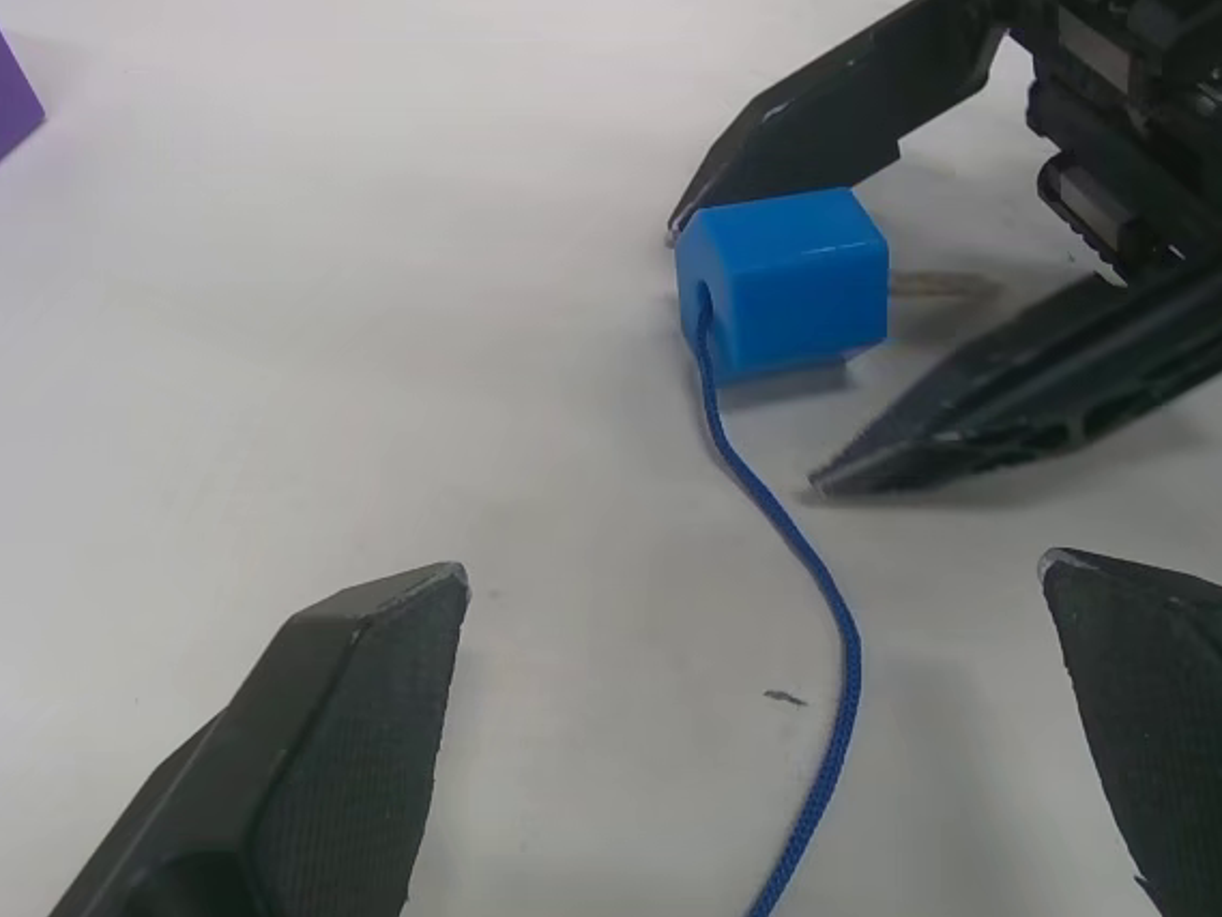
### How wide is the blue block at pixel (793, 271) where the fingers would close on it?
About 3.9 cm.

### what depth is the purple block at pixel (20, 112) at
It's roughly 18.4 cm from the lens.

